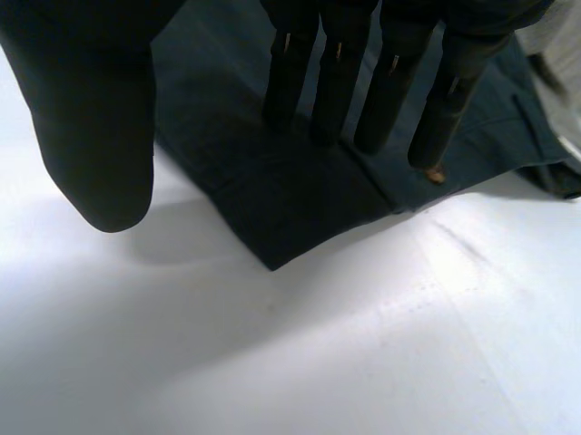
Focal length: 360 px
> Guess how far the point at x=128, y=237 is from the lens. Answer in millimeters. Leave out the unit.
170
> Guess how far the point at x=230, y=223 is from the lens. Answer in millimeters. Leave out the unit.
186
> depth from camera for the point at x=236, y=238
Answer in millimeters. Leave out the unit.
185
